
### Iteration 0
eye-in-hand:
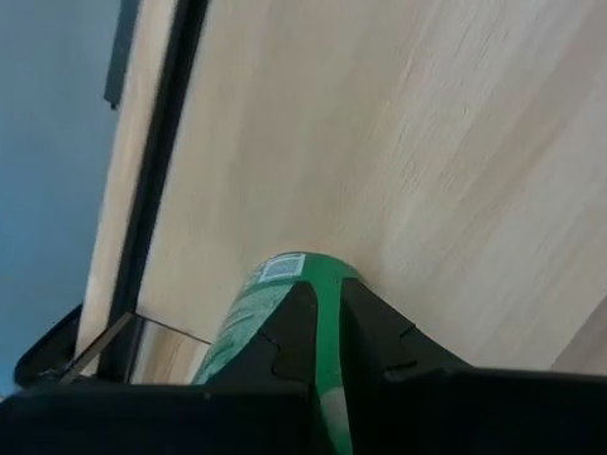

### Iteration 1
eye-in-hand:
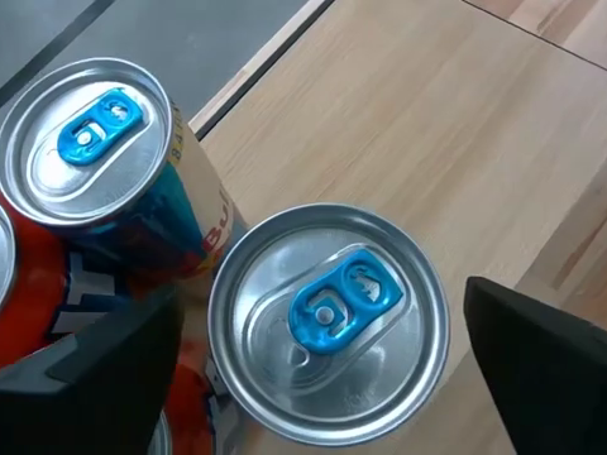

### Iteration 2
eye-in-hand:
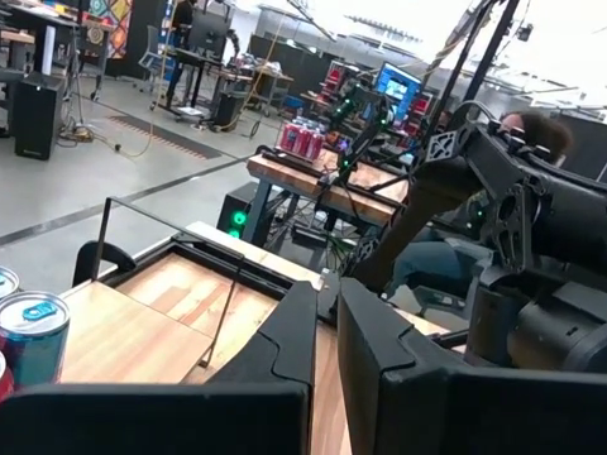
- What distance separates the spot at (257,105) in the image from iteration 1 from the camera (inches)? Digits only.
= 10.4
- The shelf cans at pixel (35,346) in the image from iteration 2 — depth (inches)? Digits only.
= 11.2

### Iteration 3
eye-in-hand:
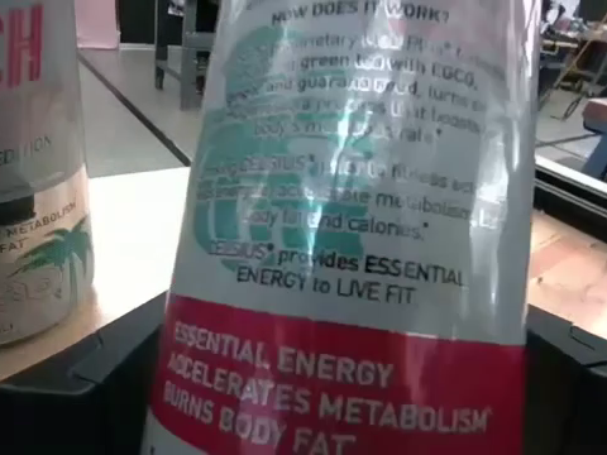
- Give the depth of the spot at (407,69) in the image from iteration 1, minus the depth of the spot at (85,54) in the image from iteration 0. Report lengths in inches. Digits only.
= -30.2
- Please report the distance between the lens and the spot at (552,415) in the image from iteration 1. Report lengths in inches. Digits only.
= 3.0
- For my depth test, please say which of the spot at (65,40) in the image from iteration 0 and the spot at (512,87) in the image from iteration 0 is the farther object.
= spot at (65,40) in the image from iteration 0
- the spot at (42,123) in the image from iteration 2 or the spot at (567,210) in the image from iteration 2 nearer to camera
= spot at (567,210) in the image from iteration 2
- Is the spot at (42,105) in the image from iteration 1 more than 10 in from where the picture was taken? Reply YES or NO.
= NO
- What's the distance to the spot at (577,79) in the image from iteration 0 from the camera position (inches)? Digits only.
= 5.8
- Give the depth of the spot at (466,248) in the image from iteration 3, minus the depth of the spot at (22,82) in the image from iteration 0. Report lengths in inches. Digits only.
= -40.2
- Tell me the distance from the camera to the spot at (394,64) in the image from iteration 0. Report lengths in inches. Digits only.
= 6.0
